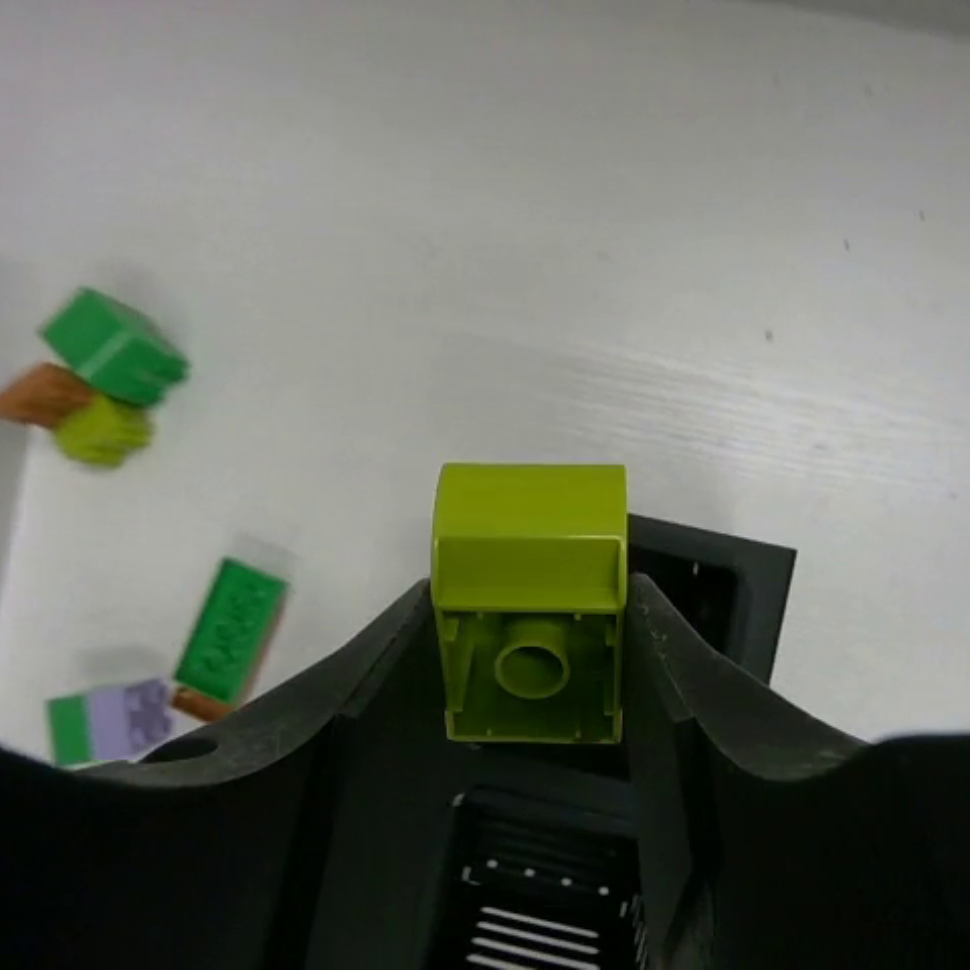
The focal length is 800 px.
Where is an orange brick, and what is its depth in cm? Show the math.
Location: (45, 395)
Edges: (11, 419), (73, 376)
Apparent size = √((73 - 11)² + (419 - 376)²) = 75 px
Real size ≈ 3.2 cm
Distance from the camera = focal length · real size / apparent size = 800 · 3.2 / 75 = 34.1 cm
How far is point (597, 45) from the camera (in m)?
0.404
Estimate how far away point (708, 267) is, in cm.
39.5
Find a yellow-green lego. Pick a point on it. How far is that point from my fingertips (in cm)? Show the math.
Where the fingertips would meet: pixel (535, 594), depth ≈ 14.9 cm
Yellow-green lego: pixel (530, 536), depth ≈ 12.9 cm
Forward = object depth - fingertip depth = 12.9 - 14.9 = -2.0 cm
Right of the fingertips ≈ 0.0 cm
Down from the fingertips ≈ -1.2 cm
Total distance = √(forward² + right² + down²) = √((-2.0)² + 0.0² + (-1.2)²) = 2.3 cm
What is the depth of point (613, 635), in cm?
13.7
